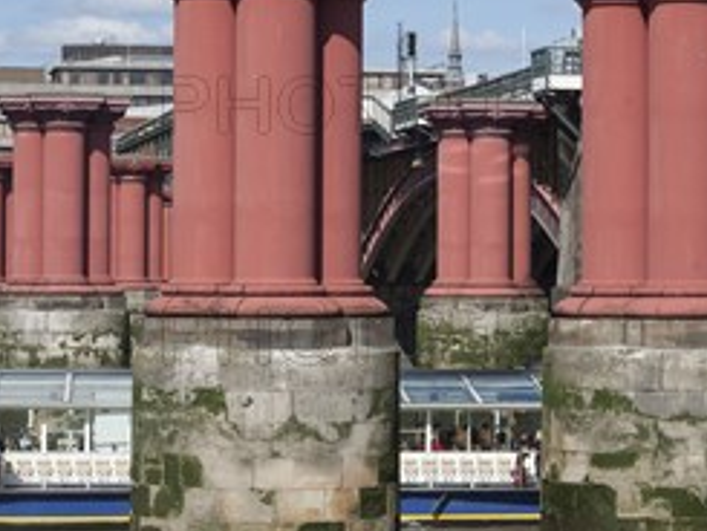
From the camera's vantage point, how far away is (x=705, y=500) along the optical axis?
44.5 metres

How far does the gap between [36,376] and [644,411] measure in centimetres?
2838

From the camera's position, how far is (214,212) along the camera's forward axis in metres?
44.2

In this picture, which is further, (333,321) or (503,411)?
(503,411)

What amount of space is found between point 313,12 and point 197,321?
531 cm

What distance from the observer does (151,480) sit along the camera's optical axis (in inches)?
1736

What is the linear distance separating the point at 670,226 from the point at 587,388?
298 cm

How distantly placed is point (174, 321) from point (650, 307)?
7712mm

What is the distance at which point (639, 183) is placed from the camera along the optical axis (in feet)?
150

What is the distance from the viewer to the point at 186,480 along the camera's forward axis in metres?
43.6

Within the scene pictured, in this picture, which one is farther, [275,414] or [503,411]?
[503,411]

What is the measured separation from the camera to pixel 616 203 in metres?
45.6

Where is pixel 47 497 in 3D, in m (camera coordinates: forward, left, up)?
(65.26, 7.15, -5.43)

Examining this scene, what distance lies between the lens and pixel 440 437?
7081cm

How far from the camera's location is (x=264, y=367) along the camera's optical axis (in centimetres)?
4348

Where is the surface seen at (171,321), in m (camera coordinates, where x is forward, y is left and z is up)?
(44.04, 2.88, -0.89)

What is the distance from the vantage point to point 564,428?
4557cm

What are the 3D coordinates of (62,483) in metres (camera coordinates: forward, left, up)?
(66.31, 6.92, -5.18)

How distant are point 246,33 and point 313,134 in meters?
1.93

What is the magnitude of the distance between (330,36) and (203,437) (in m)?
6.90

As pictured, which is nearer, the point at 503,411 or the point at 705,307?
the point at 705,307
